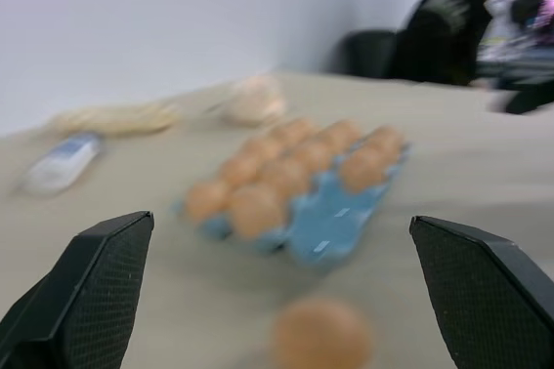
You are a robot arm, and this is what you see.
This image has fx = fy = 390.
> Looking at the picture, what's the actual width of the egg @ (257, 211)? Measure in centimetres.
4 cm.
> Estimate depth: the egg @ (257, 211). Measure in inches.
10 in.
